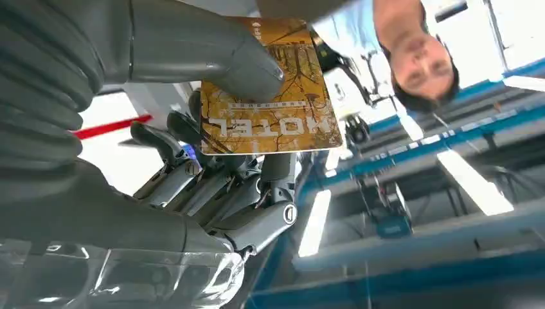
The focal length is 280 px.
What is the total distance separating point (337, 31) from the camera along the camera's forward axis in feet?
2.852

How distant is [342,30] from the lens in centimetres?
86.1

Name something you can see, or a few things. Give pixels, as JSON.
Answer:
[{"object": "golden card", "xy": [276, 109]}]

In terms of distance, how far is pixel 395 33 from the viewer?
30.90 inches
